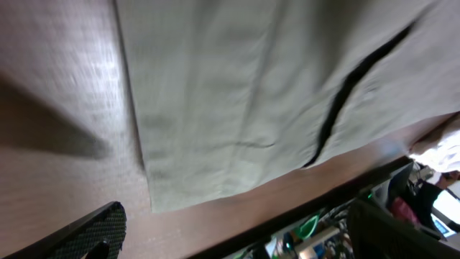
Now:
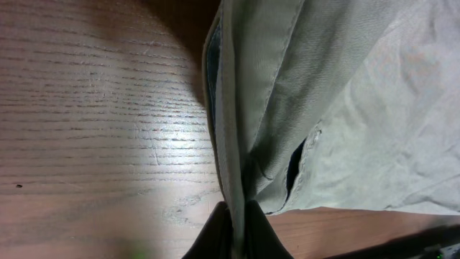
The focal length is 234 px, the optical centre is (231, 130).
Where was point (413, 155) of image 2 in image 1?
[359, 132]
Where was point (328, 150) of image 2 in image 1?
[263, 152]
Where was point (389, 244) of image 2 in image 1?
[330, 192]
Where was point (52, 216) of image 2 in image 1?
out of view
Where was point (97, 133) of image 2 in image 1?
out of view
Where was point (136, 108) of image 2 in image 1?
out of view
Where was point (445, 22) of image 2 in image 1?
out of view
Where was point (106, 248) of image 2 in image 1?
out of view
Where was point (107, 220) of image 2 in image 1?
out of view
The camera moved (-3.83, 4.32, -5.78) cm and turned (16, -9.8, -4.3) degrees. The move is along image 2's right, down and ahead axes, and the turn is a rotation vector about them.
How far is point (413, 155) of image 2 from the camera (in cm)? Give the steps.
In image 1: (359, 132)
Lens distortion: small
Without the rotation = (359, 132) rotated by (-16, 9.8, 4.3) degrees = (423, 217)
Parallax in y = 217 - 155 = 62 px
Pixels from centre = 217 - 130 = 87 px
Depth = (focal length * move down - pixels from centre * move ahead) / parallax = (234 * 4.32 - 87 * (-5.78)) / 62 = (1010.88 - (-502.86)) / 62 = 1513.74 / 62 = 24.4 cm
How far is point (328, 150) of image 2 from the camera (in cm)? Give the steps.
In image 1: (263, 152)
Lens distortion: small
Without the rotation = (263, 152) rotated by (-16, 9.8, 4.3) degrees = (305, 228)
Parallax in y = 228 - 150 = 78 px
Pixels from centre = 228 - 130 = 98 px
Depth = (focal length * move down - pixels from centre * move ahead) / parallax = (234 * 4.32 - 98 * (-5.78)) / 78 = (1010.88 - (-566.44)) / 78 = 1577.32 / 78 = 20.2 cm
